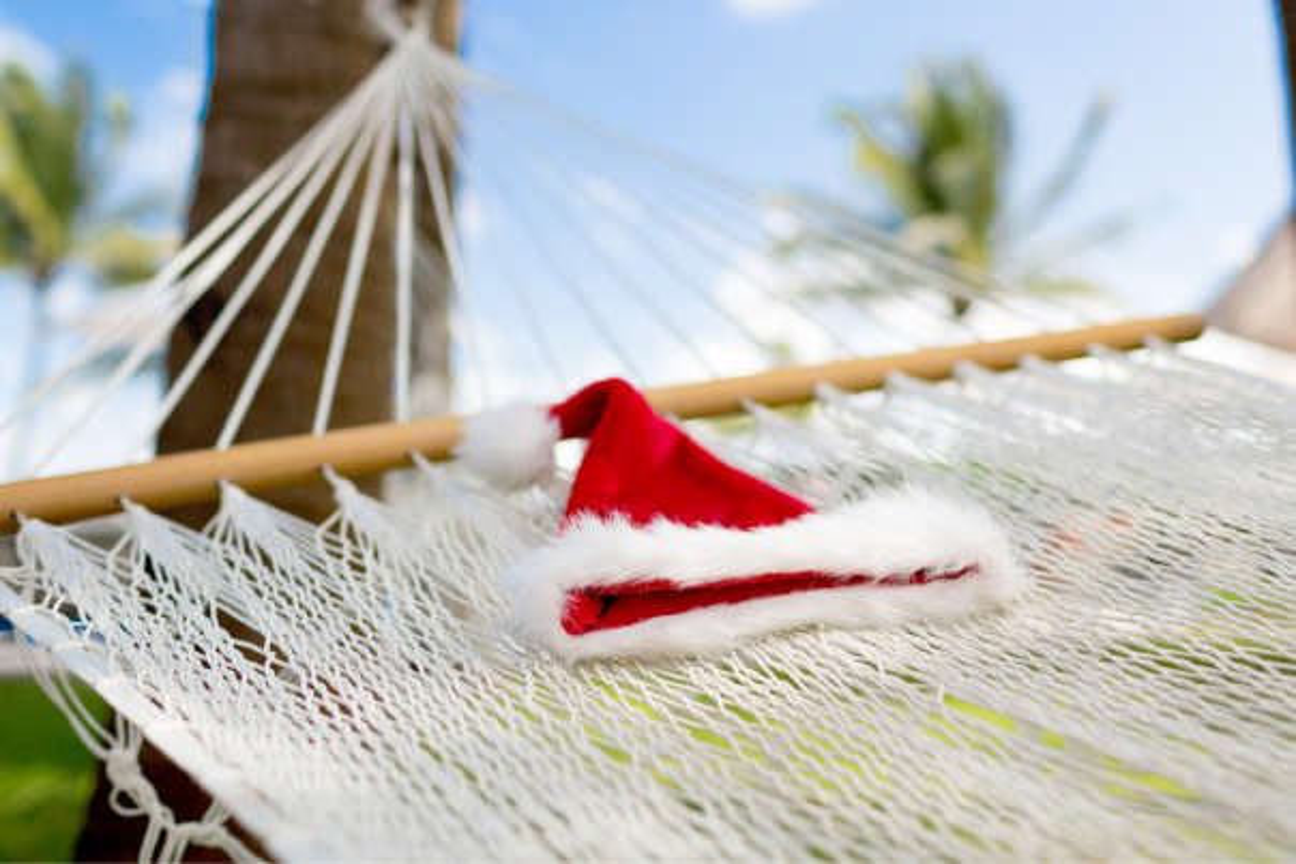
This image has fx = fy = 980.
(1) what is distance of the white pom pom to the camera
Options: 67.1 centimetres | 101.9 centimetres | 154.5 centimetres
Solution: 67.1 centimetres
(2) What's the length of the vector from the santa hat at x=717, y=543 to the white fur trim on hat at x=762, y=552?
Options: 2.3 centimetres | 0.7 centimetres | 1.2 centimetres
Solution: 2.3 centimetres
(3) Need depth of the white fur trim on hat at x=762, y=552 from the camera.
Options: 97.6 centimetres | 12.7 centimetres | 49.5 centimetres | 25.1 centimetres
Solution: 49.5 centimetres
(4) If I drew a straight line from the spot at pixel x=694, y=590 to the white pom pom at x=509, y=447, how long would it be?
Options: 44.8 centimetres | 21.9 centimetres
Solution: 21.9 centimetres
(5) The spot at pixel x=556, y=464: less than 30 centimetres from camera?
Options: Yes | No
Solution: No
